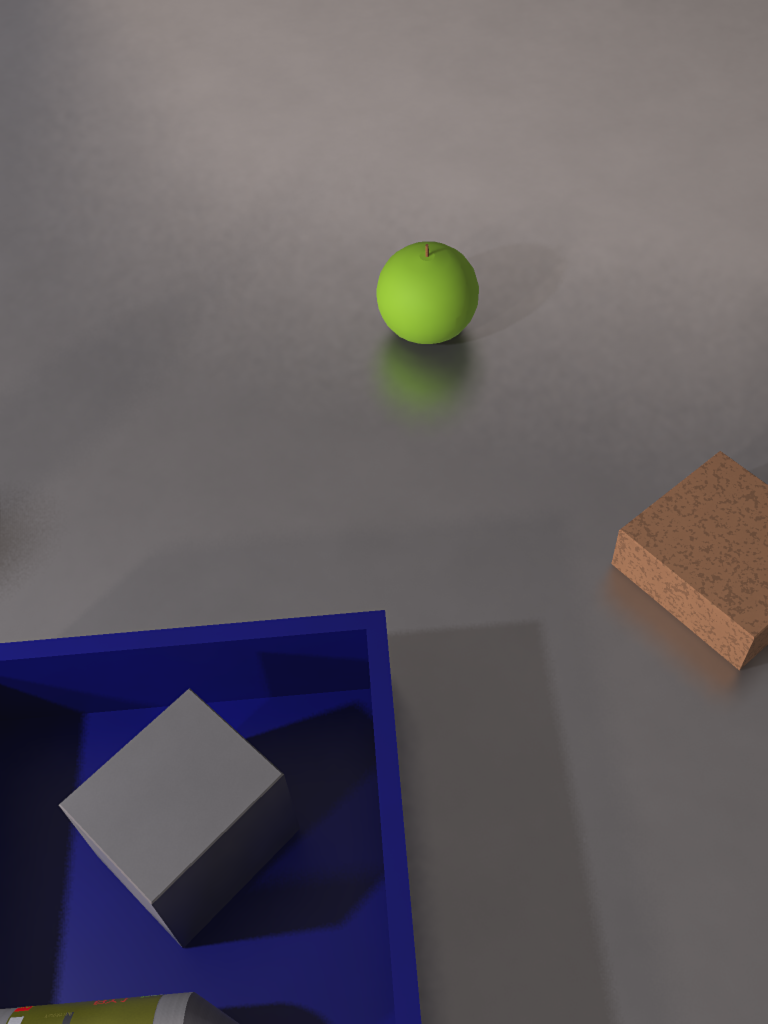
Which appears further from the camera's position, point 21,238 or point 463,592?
point 21,238

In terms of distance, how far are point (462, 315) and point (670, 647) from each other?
0.29 meters

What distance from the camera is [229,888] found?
1.879 ft

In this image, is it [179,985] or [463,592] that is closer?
[179,985]

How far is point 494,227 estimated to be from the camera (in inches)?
36.30

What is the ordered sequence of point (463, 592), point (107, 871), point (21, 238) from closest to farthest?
point (107, 871)
point (463, 592)
point (21, 238)

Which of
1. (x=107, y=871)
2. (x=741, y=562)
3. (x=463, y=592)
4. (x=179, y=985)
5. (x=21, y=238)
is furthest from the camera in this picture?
(x=21, y=238)

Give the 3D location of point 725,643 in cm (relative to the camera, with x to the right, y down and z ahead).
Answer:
(21.0, 8.1, 65.2)

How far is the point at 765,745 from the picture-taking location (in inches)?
24.71

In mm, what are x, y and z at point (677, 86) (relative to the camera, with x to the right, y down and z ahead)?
(287, -415, 1038)

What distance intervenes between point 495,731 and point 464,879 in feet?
0.30

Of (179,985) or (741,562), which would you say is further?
(741,562)

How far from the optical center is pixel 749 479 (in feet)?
2.28

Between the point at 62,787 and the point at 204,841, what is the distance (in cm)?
14.5

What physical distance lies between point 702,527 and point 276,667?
0.925 ft

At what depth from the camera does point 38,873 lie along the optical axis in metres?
0.60

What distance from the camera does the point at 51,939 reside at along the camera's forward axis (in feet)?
1.89

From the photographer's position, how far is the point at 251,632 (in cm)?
60.2

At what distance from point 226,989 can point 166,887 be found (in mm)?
86

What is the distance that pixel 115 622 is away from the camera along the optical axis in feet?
2.29

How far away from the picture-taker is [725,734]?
2.076 ft

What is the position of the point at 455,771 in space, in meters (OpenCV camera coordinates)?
(0.042, 0.153, 0.626)

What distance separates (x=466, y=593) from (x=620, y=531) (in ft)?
0.35
